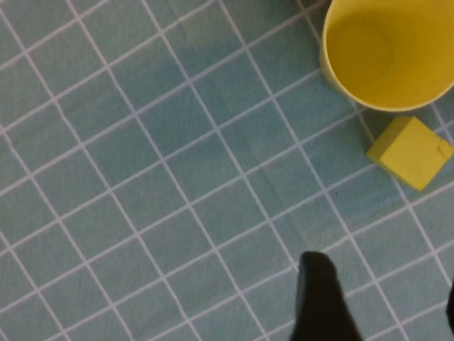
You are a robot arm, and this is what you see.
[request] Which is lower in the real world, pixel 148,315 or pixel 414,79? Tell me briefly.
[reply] Pixel 148,315 is lower.
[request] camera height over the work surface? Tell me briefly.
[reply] It's 0.32 m up.
